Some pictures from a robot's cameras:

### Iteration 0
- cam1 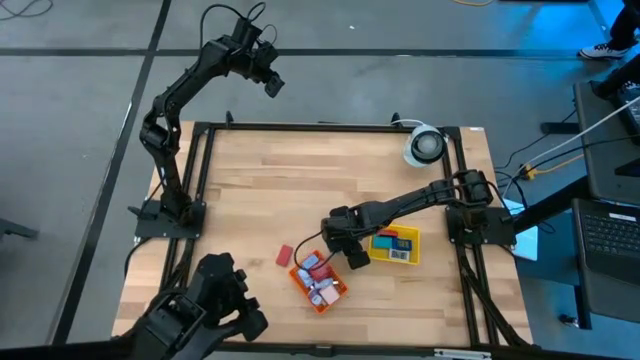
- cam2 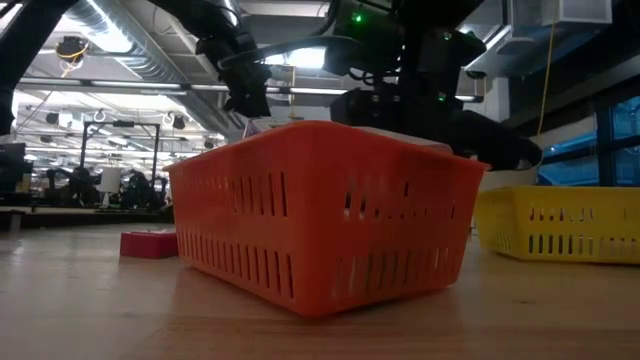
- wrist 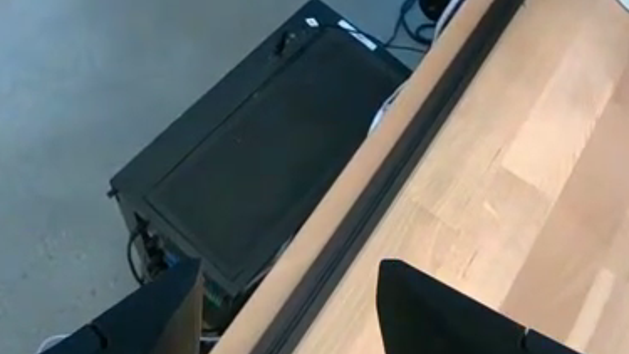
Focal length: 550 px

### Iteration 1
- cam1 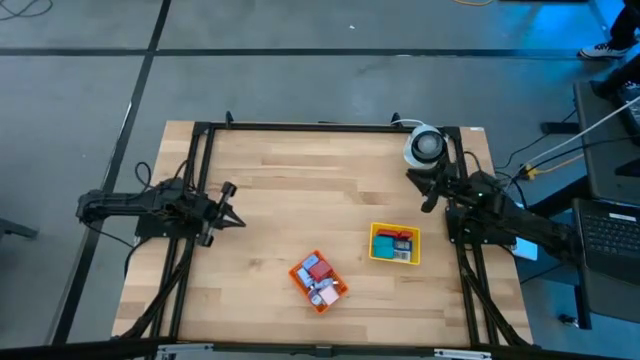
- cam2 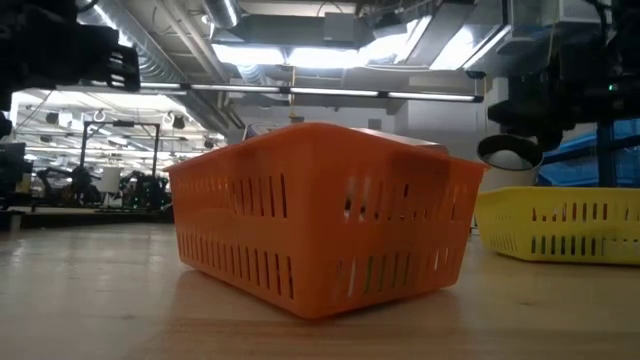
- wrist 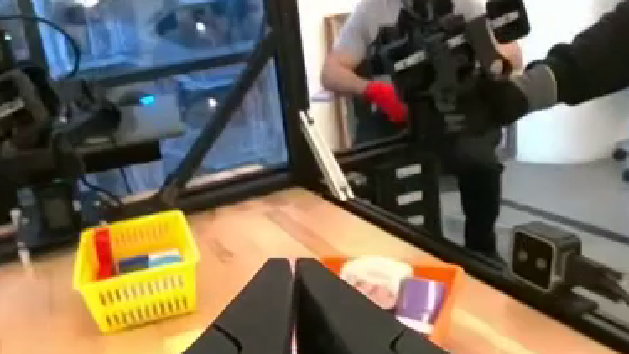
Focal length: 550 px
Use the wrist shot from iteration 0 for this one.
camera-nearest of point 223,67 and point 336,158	Point 336,158.
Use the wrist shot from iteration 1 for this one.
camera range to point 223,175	848 millimeters.
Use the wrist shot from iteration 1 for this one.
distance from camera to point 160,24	2422 millimeters.
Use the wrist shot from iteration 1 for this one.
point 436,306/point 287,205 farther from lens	Point 287,205.
